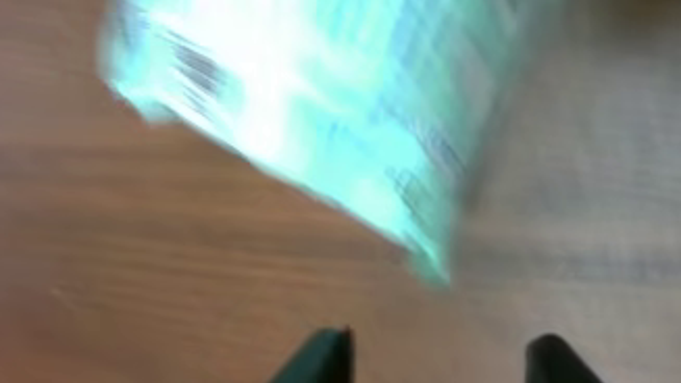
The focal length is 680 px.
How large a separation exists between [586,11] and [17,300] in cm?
23.8

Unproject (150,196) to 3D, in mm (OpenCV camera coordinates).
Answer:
(-50, 1, 194)

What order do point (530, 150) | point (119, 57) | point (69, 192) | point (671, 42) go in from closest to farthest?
point (671, 42) → point (530, 150) → point (119, 57) → point (69, 192)

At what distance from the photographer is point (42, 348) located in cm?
29.1

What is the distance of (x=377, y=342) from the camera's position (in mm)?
193

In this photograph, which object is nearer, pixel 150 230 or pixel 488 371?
pixel 488 371

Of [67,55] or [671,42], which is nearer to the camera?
[671,42]

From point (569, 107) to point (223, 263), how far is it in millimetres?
115

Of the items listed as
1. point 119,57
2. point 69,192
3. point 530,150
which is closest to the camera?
point 530,150

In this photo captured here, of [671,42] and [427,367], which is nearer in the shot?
[671,42]

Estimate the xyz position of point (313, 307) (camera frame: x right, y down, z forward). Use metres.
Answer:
(-0.006, 0.032, 0.195)

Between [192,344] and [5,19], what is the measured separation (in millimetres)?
117

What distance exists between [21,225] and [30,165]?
34mm

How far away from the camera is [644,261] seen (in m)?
0.13

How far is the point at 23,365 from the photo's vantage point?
1.017 ft

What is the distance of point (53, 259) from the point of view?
0.786ft

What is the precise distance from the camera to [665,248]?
5.11 inches

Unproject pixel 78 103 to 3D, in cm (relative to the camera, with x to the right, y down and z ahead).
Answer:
(-6.5, -2.3, 18.1)

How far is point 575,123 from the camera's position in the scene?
0.395ft

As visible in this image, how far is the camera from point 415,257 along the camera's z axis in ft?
0.54

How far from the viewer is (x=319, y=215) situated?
169mm

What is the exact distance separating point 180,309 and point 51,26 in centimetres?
9.8
